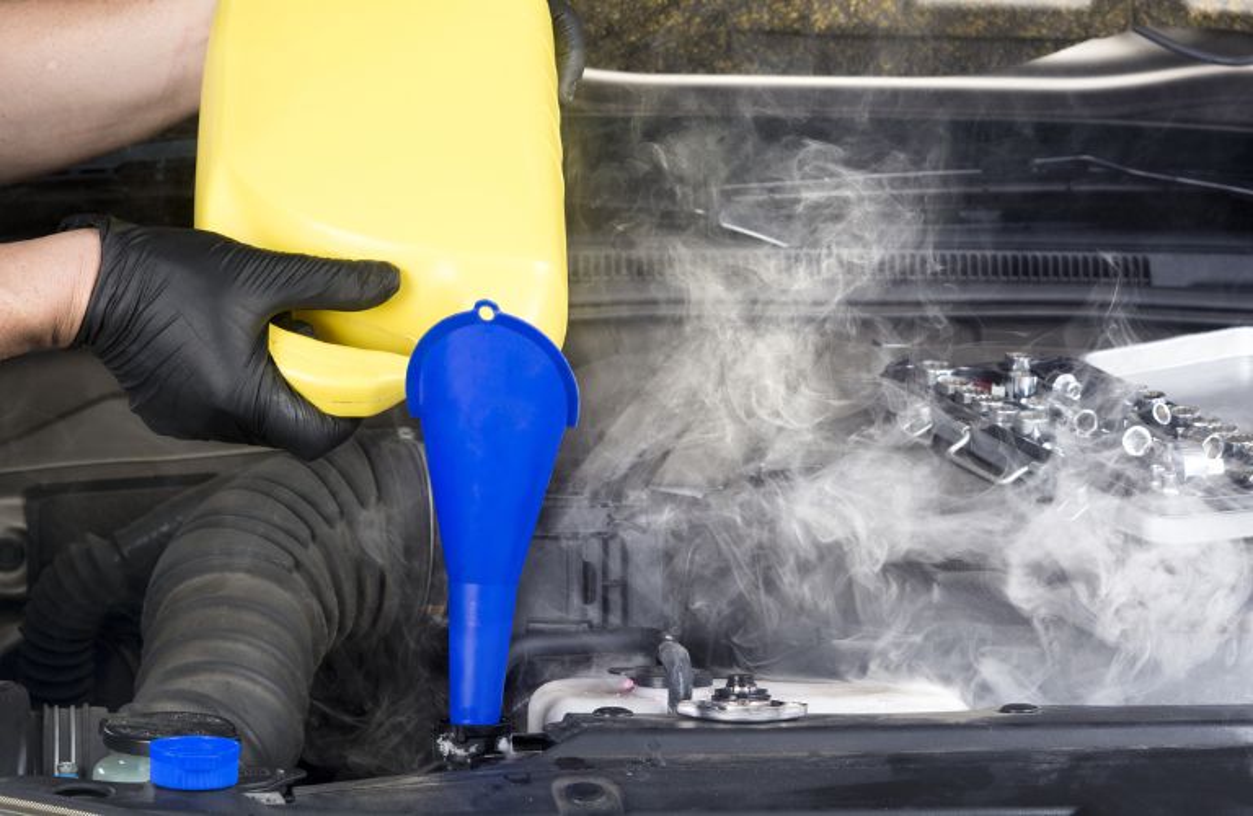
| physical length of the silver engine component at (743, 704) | 61 mm |
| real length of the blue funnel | 208 mm |
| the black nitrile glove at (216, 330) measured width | 108 mm |
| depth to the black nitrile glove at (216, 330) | 1198 mm |
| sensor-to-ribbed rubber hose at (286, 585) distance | 1209 mm |
